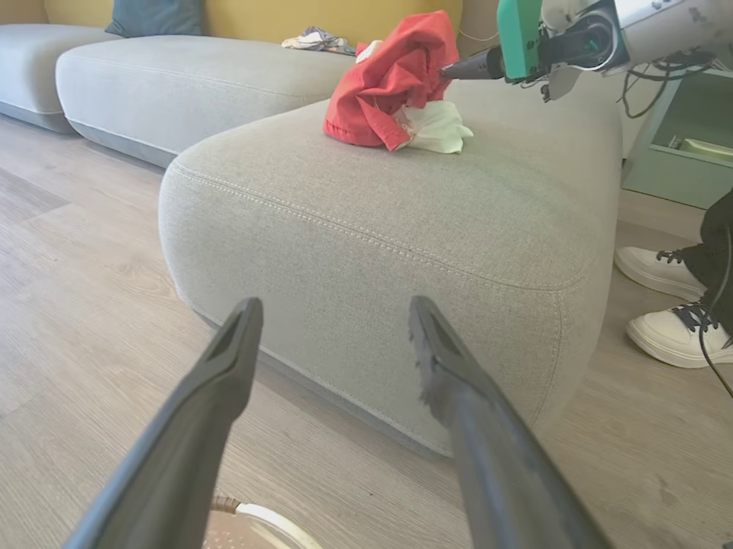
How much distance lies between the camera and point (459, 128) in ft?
1.51

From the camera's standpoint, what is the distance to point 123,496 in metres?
0.06

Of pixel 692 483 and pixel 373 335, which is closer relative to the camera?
pixel 373 335

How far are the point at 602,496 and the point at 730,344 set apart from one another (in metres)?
0.45

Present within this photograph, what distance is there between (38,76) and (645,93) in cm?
220.1

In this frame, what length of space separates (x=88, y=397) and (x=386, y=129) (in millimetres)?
598

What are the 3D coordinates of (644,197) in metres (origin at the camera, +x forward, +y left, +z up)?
(1.385, -1.011, 0.283)

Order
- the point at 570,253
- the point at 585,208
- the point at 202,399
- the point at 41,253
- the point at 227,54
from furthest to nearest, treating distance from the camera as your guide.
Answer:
the point at 227,54 > the point at 41,253 > the point at 585,208 > the point at 570,253 > the point at 202,399

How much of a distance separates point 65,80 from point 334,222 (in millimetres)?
1416

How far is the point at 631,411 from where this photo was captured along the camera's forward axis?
64.4 centimetres

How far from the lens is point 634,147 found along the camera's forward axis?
4.492ft

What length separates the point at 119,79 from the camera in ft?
3.37

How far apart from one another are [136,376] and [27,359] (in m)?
0.20

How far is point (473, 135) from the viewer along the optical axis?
0.50 m

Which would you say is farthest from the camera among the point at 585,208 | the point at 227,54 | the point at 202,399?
the point at 227,54

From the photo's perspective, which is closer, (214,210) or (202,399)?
(202,399)

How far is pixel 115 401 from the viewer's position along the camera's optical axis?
560 mm

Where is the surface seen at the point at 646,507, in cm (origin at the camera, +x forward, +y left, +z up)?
(51.8, -38.1, -31.8)

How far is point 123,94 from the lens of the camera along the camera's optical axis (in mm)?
1047

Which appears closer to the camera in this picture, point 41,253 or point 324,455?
point 324,455

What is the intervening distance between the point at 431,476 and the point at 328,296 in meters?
0.31

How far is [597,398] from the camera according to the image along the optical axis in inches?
25.98

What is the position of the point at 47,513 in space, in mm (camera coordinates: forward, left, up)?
(432, 396, -299)
